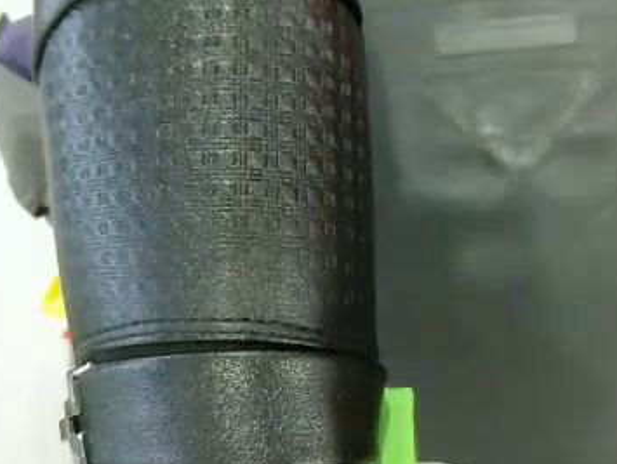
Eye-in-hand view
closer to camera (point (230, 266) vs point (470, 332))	point (230, 266)
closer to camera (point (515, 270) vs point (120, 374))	point (120, 374)
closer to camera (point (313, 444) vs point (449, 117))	point (313, 444)
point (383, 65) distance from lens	28.2 cm
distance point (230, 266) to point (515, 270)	20.8 cm
